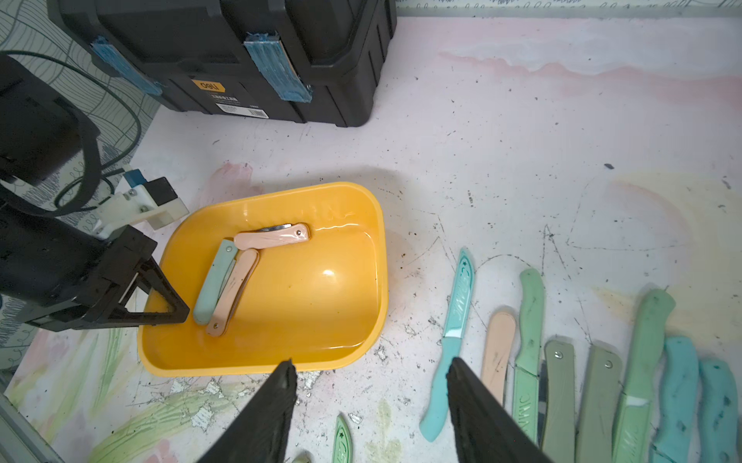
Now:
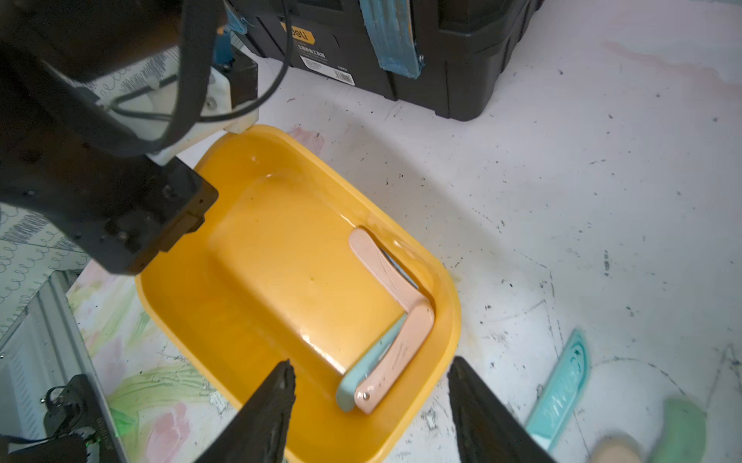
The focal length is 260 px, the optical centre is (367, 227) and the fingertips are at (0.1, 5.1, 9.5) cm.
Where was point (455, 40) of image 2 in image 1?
[325, 70]
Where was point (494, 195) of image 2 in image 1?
[391, 174]
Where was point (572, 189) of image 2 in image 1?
[440, 156]
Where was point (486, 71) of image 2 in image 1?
[357, 87]
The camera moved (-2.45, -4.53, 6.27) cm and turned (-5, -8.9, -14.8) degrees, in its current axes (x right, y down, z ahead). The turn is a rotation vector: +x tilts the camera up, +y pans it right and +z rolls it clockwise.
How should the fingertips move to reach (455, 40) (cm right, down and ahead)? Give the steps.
Match in image 1: (325, 70)
Lens distortion: small, but non-square pixels can throw off triangulation
Estimated depth ≈ 18.3 cm
Right of the camera ≈ 6.3 cm
Down from the camera ≈ -12.3 cm
Offset = (right, down, depth) - fingertips = (6.3, -12.3, 18.3) - (0.1, 5.1, 9.5) = (6.2, -17.4, 8.8) cm
Between the fingers? no
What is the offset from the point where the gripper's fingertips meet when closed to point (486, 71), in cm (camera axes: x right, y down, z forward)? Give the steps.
Match in image 1: (357, 87)
Lens distortion: small, but non-square pixels can throw off triangulation
Estimated depth ≈ 22.0 cm
Right of the camera ≈ 10.1 cm
Down from the camera ≈ -12.3 cm
Offset = (right, down, depth) - fingertips = (10.1, -12.3, 22.0) - (0.1, 5.1, 9.5) = (10.0, -17.4, 12.5) cm
Between the fingers? no
